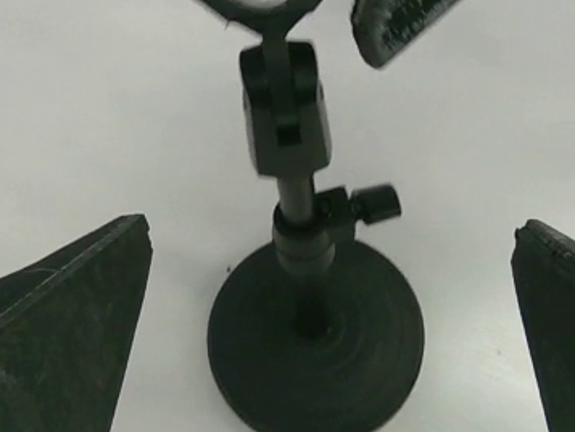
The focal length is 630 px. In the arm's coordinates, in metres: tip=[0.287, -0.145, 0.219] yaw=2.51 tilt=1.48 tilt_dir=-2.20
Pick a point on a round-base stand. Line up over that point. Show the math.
Round-base stand: at (314, 332)
Spot straight below the gripper: (359, 419)
Gap right in the picture ≈ -0.022 m
Gap up in the picture ≈ 0.040 m
Picture right, in the arm's axes = (cos(yaw), sin(yaw)) = (cos(2.51), sin(2.51)) = (-0.807, 0.590)
Picture up, in the arm's axes = (-sin(yaw), cos(yaw)) = (-0.590, -0.807)
Move = gap right × picture right + gap up × picture up = -0.022 × (-0.807, 0.590) + 0.040 × (-0.590, -0.807) = (-0.006, -0.045) m
New position = tip + move = (0.287, -0.145) + (-0.006, -0.045) = (0.281, -0.190) m
Distance to move = √((-0.006)² + (-0.045)²) = 0.045 m
Lined up to begin with (within 0.02 m)? 0.045 ≥ 0.02, so no
